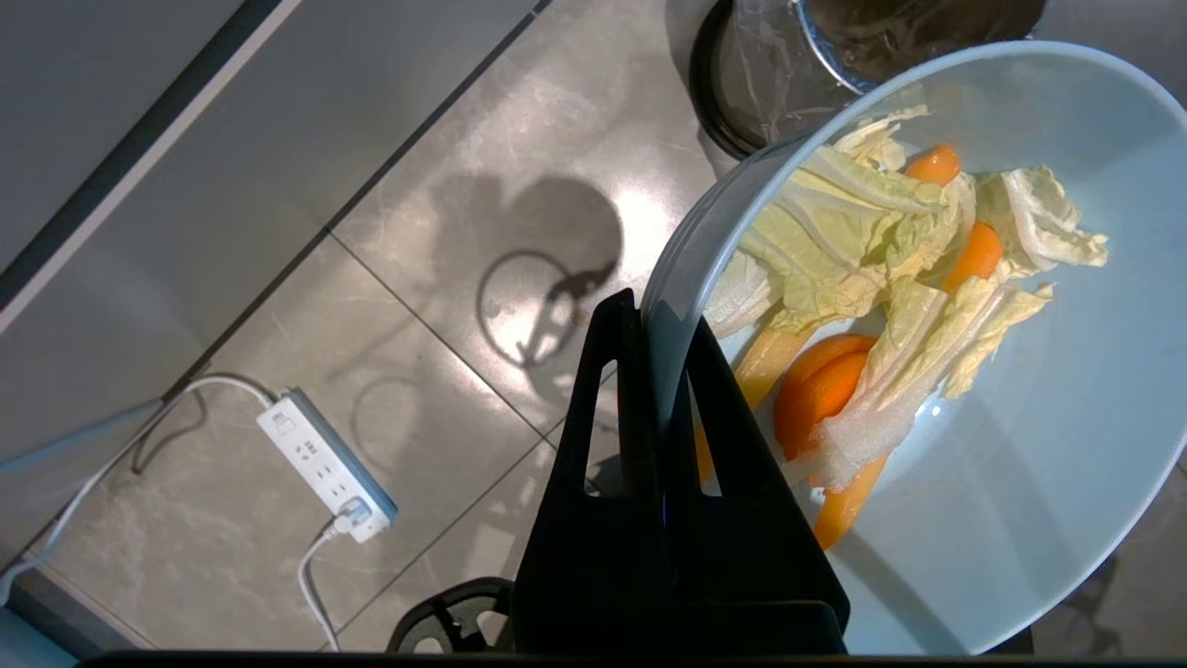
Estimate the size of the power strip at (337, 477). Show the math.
True size ≈ 21.1 cm
Edges: (276, 402), (381, 531)
Size in pixels = √((381 - 276)² + (531 - 402)²) = 166 px
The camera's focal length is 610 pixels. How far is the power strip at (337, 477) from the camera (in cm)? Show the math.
Distance from the camera = focal length × true size / size in pixels = 610 × 21.1 / 166 = 77.5 cm
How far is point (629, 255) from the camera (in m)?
0.76
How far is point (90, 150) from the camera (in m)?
0.28
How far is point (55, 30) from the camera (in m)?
0.22
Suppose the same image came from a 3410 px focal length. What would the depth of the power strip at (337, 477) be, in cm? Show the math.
Distance from the camera = focal length × true size / size in pixels = 3410 × 21.1 / 166 = 433.4 cm
